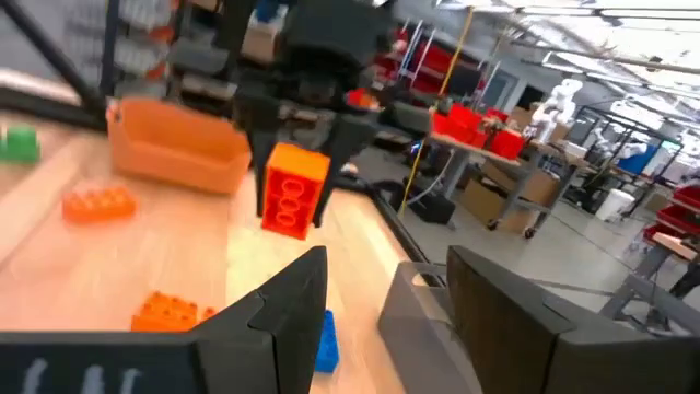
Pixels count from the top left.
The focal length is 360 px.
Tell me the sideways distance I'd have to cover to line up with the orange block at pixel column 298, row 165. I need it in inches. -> 1.6 inches to the left.
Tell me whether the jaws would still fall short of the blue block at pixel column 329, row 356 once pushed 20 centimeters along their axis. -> No.
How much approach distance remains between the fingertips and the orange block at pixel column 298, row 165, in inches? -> Approximately 3.8 inches.
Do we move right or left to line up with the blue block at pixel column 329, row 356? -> Left.
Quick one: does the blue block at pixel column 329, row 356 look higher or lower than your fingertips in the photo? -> Lower.
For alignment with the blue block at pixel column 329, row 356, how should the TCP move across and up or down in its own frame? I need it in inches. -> 1.3 inches to the left / 7.7 inches down.
